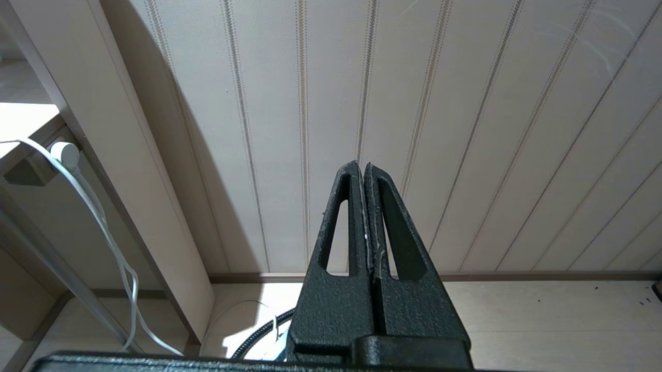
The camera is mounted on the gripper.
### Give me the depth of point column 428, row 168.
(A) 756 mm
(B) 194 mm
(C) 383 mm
A

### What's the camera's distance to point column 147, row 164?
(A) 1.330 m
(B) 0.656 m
B

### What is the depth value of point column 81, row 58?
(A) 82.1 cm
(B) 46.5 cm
B

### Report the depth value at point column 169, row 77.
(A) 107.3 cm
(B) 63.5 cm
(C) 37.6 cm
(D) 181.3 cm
B

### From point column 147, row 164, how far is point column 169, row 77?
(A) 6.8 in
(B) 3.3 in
A

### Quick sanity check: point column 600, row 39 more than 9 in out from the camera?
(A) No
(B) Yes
B

